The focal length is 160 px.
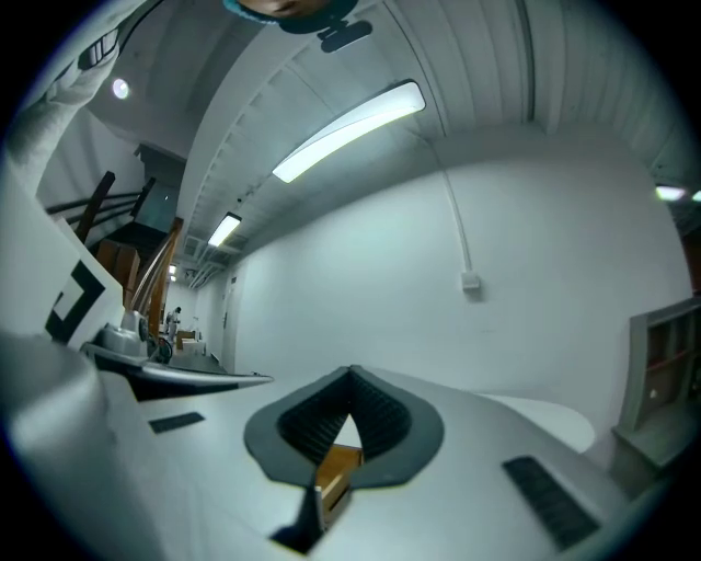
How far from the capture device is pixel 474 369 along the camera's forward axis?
69.3 cm

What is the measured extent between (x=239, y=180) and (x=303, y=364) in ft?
6.958

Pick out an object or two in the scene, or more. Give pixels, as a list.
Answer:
- drawer (337, 473)

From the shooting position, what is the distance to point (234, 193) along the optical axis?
67.75 inches

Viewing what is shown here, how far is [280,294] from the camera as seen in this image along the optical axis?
1.785 metres

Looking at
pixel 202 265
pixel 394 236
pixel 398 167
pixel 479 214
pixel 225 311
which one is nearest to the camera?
pixel 479 214

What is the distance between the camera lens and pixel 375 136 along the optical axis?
1.162 meters

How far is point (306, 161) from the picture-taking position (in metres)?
1.066

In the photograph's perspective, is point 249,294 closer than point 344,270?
No

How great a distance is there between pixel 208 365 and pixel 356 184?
410.4 centimetres

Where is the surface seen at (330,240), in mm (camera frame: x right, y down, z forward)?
(-203, -386, 1513)

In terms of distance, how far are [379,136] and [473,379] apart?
1884 mm

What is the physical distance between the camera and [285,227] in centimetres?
209.5

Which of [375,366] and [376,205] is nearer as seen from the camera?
[375,366]

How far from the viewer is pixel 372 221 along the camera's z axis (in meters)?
1.284

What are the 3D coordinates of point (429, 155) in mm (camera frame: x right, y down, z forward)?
(649, -1058, 1109)

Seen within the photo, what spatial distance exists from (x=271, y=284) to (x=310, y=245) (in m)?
0.771

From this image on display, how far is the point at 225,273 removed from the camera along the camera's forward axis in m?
3.363
